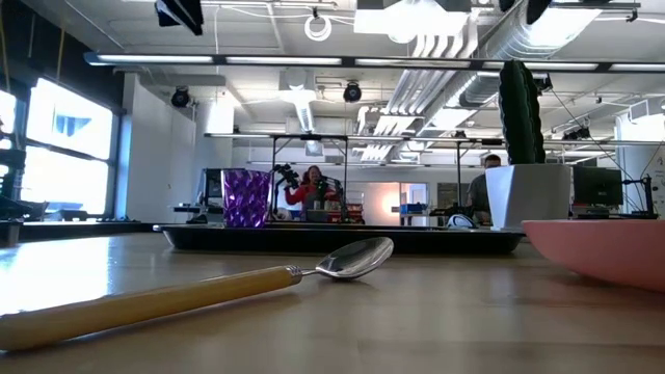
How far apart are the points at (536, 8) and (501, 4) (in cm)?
2.7
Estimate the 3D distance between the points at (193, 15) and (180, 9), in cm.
4.2
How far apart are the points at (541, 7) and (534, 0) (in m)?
0.014
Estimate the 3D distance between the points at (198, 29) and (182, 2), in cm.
3.7
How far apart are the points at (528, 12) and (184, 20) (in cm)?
40.6
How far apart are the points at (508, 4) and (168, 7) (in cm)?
41.7
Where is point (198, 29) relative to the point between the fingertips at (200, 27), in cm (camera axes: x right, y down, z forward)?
-0.5, -0.1, 0.8
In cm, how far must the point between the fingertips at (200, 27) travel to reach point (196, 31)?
1.0
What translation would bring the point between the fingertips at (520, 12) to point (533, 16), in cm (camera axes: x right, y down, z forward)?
1.1, 0.3, 0.0
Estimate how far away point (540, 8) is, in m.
0.267
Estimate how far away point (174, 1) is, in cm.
45.8
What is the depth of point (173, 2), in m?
0.456
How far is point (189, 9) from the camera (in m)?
0.429
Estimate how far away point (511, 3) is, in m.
0.264
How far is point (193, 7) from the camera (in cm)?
43.2
